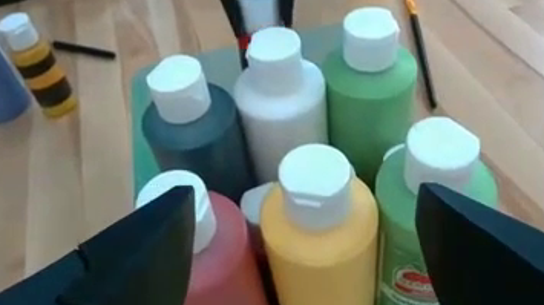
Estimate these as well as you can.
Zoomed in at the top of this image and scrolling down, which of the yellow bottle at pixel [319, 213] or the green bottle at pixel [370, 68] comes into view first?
The green bottle.
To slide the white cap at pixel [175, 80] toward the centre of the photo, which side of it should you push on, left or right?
Left.
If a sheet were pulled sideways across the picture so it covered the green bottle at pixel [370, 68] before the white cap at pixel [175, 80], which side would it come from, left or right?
Right.
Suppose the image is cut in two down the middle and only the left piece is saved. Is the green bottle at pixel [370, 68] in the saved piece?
No.
